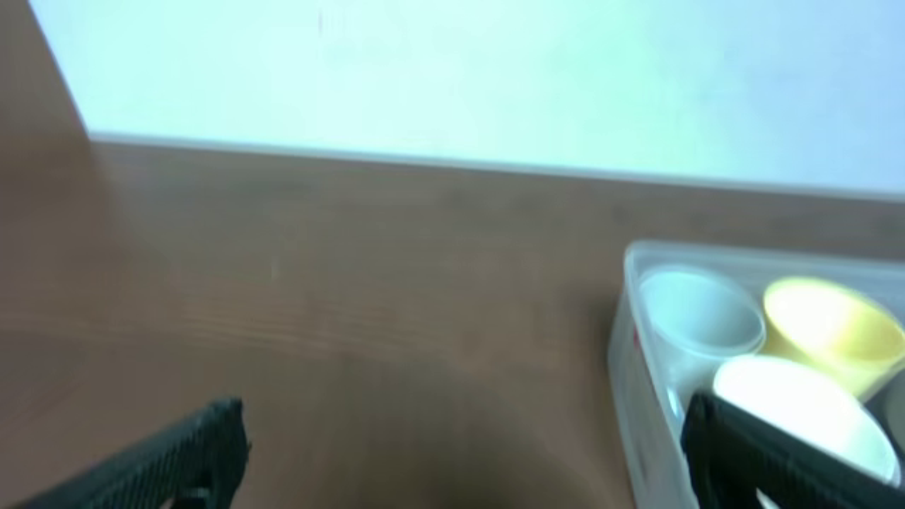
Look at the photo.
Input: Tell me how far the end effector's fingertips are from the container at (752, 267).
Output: About 0.302 metres.
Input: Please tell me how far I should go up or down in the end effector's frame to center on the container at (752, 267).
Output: 0.074 metres down.
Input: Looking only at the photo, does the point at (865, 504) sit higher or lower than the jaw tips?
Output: Lower.
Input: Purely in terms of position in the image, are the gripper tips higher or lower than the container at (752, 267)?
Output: Lower.
